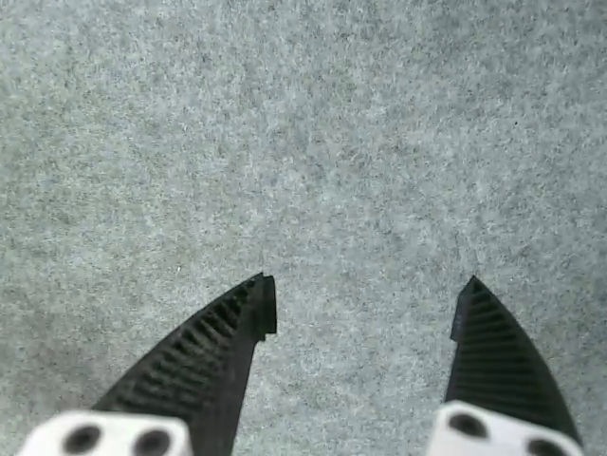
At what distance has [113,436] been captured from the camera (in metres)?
0.072

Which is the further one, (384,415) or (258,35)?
(384,415)

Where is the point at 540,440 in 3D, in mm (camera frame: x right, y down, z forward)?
(40, 36, 72)

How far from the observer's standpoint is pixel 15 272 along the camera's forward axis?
0.805 feet

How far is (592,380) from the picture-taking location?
0.235m

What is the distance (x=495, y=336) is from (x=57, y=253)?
22.7cm

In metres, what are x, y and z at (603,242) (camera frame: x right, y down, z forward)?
(0.150, 0.010, 0.212)

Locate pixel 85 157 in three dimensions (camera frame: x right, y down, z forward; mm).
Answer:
(-109, -34, 222)

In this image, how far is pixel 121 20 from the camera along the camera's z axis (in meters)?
0.202

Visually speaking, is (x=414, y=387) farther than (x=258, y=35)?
Yes

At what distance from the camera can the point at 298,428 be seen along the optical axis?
26.0 cm

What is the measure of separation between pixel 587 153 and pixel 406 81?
0.297 feet

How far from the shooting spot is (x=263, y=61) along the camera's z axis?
0.662 ft

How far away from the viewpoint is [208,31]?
200 mm

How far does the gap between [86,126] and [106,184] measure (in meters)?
0.030

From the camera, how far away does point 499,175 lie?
0.207 metres

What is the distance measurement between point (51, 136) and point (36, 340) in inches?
4.88

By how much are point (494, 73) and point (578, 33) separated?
1.49 inches

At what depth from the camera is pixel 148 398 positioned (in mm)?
83

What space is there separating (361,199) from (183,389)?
14.8 centimetres
